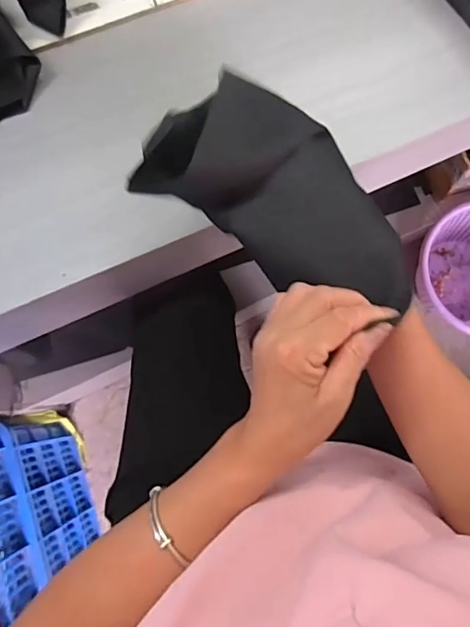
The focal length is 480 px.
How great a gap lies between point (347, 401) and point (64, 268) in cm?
32.1

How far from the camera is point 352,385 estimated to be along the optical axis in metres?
0.325

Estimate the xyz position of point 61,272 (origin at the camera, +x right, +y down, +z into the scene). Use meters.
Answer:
(-0.173, -0.046, 0.504)

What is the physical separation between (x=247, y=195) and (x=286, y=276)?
6.9 cm

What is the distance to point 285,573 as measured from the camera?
293 mm

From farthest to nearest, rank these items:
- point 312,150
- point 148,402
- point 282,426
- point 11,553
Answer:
point 11,553 > point 148,402 > point 312,150 > point 282,426

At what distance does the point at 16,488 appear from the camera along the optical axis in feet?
2.959

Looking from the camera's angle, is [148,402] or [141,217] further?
[148,402]

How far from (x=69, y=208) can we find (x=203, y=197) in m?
0.204

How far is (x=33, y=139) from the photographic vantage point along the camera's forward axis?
0.524m

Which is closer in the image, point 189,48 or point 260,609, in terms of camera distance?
point 260,609

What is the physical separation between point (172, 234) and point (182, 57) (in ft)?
0.659

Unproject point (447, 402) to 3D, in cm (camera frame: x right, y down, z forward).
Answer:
(17.1, 6.9, 38.7)

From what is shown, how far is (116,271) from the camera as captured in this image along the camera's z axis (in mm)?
571

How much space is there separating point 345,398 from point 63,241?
1.090 ft

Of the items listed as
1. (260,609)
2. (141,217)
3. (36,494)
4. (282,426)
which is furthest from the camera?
(36,494)

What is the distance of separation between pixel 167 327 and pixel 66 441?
653 mm

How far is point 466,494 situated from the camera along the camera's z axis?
15.07 inches

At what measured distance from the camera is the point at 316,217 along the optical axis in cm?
35.6

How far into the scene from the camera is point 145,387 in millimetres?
618

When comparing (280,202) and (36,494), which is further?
(36,494)

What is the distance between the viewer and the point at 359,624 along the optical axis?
25.4 cm

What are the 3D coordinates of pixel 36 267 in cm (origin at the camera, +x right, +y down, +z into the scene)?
(-19.8, -5.1, 50.6)
